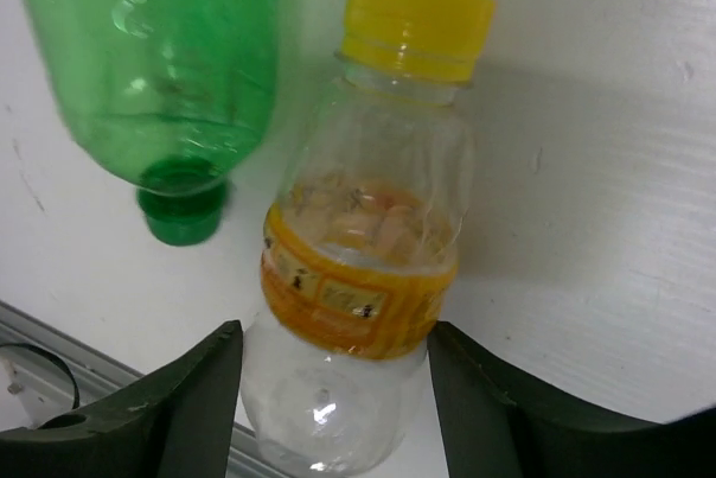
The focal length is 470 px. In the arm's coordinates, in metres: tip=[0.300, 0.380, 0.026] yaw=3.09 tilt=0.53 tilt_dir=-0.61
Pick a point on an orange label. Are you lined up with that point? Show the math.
Orange label: pixel (355, 300)
Spot straight below the gripper: (336, 331)
Gap right in the picture: about 0.015 m
Gap up in the picture: about 0.031 m
Picture right, in the arm's axes = (cos(yaw), sin(yaw)) = (cos(3.09), sin(3.09)) = (-0.999, 0.052)
Picture up, in the arm's axes = (-sin(yaw), cos(yaw)) = (-0.052, -0.999)
Move = gap right * picture right + gap up * picture up = 0.015 * (-0.999, 0.052) + 0.031 * (-0.052, -0.999) = (-0.017, -0.030) m
New position = tip + move = (0.300, 0.380) + (-0.017, -0.030) = (0.283, 0.350) m
Length of the move = sqrt((-0.017)^2 + (-0.030)^2) = 0.034 m
Lined up (within 0.02 m)? 0.034 >= 0.02, so no
